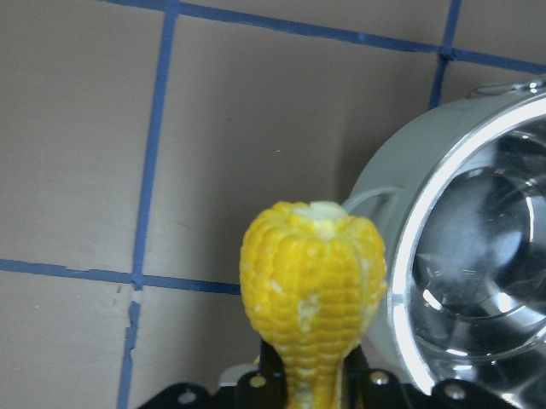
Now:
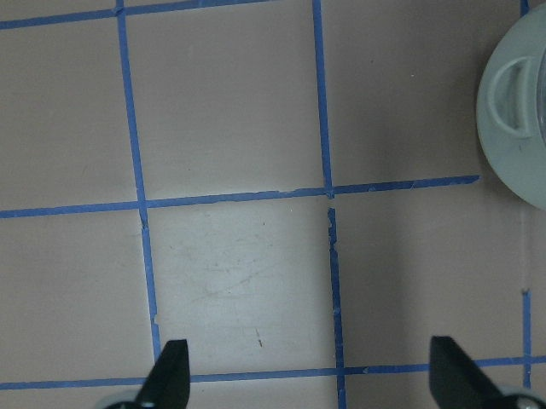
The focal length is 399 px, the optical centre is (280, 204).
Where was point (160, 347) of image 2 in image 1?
out of view
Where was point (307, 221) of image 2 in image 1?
[99, 313]
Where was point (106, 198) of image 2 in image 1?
out of view
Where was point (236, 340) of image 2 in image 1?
out of view
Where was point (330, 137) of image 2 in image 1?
[149, 211]
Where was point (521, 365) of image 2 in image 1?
out of view
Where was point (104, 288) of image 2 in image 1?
out of view
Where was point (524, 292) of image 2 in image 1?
out of view
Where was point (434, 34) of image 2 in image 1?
[310, 109]
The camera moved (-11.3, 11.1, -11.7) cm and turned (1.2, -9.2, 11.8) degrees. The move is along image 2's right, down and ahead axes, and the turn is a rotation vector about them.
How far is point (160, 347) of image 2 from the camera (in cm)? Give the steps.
Same point in image 1: out of view, so can't triangulate
Depth: about 52.2 cm
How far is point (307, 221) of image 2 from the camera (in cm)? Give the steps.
Same point in image 1: (99, 313)
Lens distortion: small
Without the rotation = (99, 313) rotated by (-1.2, 9.2, -11.8) degrees = (195, 343)
Shift in y = 343 - 221 = 122 px
Pixels from centre = 343 - 204 = 139 px
Depth = (focal length * move down - pixels from centre * move ahead) / shift = (399 * 11.1 - 139 * (-11.7)) / 122 = (4428.9 - (-1626.3)) / 122 = 6055.2 / 122 = 49.6 cm
